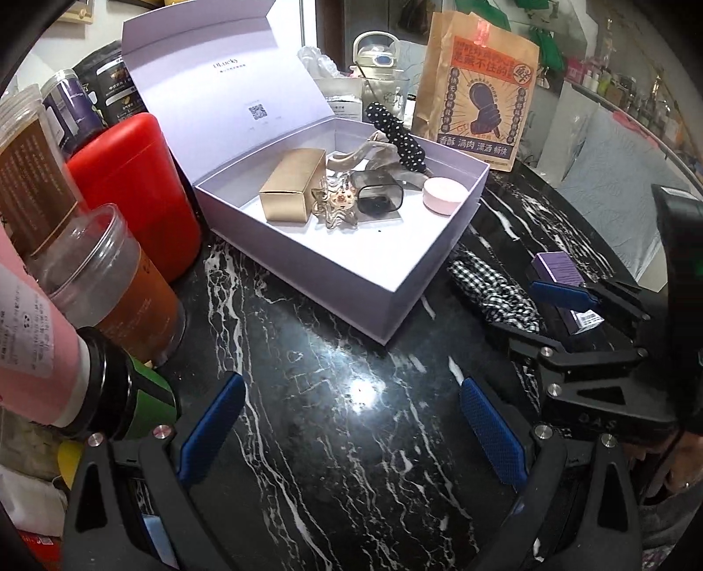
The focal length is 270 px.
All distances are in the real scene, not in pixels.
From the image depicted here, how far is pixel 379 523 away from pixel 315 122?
410 millimetres

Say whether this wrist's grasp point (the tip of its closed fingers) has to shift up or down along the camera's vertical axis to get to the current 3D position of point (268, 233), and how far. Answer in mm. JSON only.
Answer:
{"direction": "up", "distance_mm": 80}

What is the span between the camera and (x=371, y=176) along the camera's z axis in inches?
9.78

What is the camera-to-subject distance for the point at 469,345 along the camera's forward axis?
7.31 inches

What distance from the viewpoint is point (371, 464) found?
140 millimetres

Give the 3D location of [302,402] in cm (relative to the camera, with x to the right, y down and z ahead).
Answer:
(-3.1, 6.8, 16.3)

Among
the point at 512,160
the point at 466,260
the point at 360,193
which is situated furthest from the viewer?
the point at 512,160

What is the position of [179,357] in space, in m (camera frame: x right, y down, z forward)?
(-0.135, 0.047, 0.178)

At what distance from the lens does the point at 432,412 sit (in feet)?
0.519

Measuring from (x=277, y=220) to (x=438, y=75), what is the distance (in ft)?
0.921

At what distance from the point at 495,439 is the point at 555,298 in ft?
0.485

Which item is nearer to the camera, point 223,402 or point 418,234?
point 223,402

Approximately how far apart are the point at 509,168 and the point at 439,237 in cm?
31.1

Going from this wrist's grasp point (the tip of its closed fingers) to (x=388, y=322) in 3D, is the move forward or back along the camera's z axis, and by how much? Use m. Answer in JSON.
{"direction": "forward", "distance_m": 0.038}

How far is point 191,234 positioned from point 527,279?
327 mm

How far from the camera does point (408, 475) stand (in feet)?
0.444

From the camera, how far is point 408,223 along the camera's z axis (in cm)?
25.9

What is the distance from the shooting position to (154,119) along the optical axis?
5.56 inches

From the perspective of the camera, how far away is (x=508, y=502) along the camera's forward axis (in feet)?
0.379

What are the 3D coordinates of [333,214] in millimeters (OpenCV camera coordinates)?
(-15, -77, 243)

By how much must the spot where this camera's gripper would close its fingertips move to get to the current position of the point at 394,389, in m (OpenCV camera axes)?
(0.029, 0.026, 0.038)

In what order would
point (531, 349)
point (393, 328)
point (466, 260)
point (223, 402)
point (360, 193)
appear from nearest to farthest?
1. point (223, 402)
2. point (531, 349)
3. point (393, 328)
4. point (466, 260)
5. point (360, 193)

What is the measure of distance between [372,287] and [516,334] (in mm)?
90

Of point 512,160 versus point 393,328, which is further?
point 512,160

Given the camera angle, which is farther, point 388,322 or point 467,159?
point 467,159

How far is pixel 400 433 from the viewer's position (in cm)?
15.1

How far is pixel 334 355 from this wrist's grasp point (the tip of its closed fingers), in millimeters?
54
